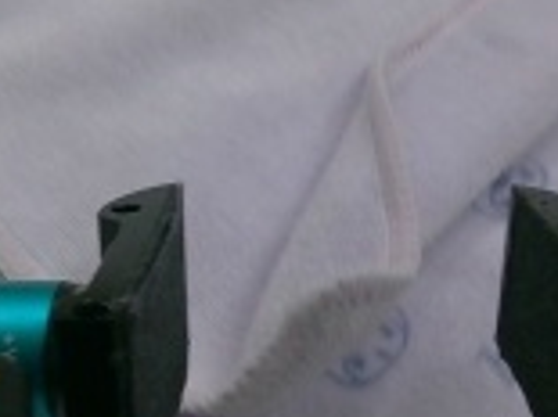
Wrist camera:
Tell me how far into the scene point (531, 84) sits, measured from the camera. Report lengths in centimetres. 19.8 centimetres
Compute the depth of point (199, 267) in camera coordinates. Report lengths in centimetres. 16.5 centimetres
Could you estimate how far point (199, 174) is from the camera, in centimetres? 17.8 centimetres
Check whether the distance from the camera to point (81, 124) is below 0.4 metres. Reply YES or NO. YES
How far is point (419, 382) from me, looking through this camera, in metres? 0.154 metres
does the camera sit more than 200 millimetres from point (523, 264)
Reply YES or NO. NO
